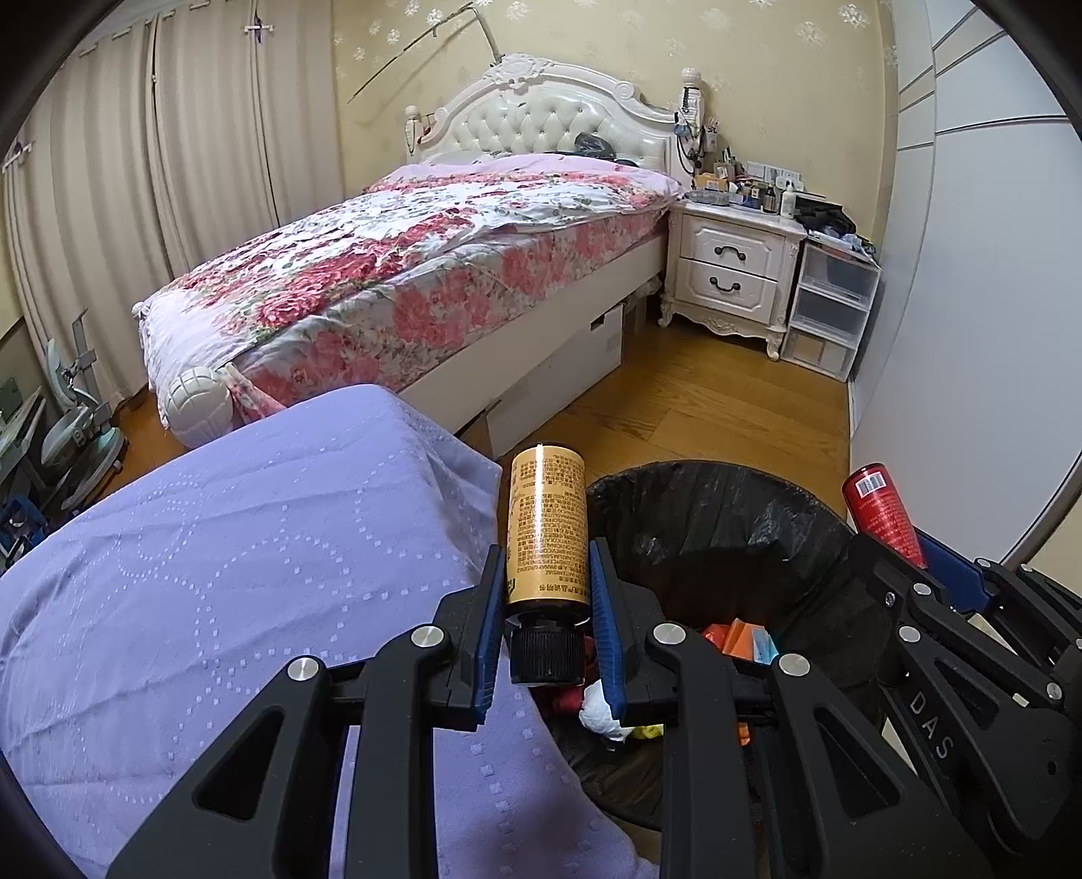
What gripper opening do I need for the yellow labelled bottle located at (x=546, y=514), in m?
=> My estimate is 0.021 m.
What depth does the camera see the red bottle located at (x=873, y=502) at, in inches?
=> Estimated at 4.9 in.
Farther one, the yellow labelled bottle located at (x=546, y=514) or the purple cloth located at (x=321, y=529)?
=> The purple cloth is more distant.
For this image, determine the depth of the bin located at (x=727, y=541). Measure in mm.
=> It's 300 mm away.
